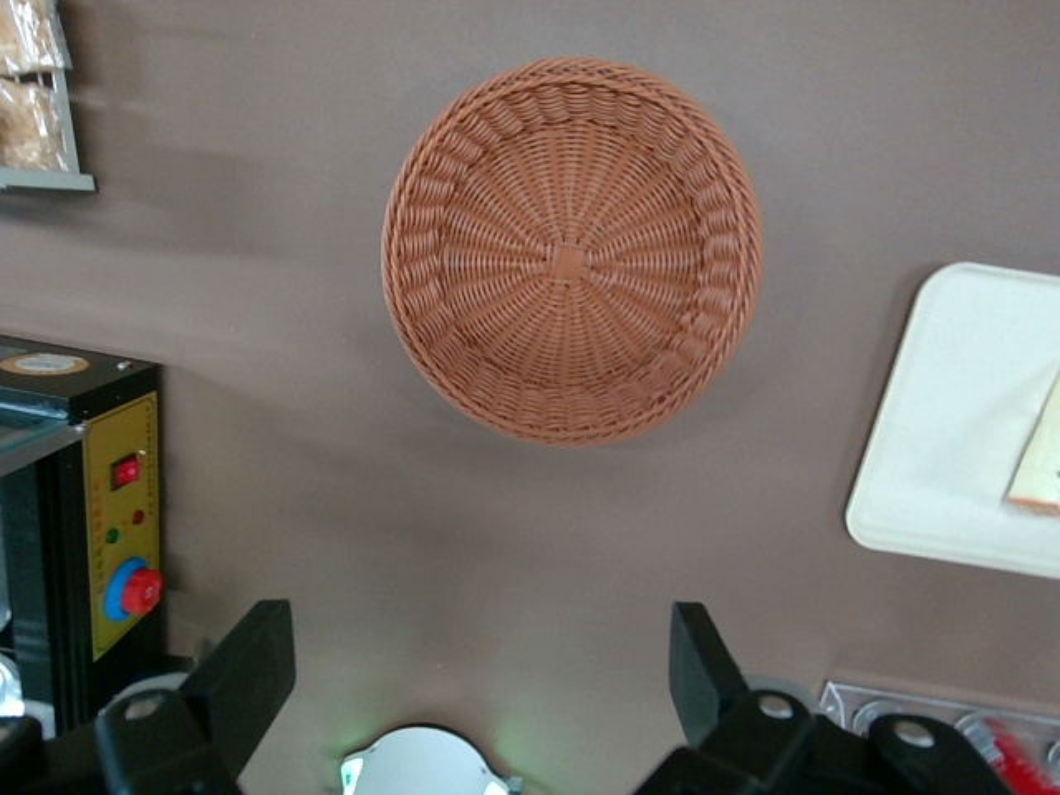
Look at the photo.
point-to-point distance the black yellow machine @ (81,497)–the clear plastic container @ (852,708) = 75.2 cm
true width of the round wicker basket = 29.0 cm
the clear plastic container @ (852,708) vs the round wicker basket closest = the round wicker basket
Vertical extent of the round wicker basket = 5.6 cm
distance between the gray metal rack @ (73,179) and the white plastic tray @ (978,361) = 77.9 cm
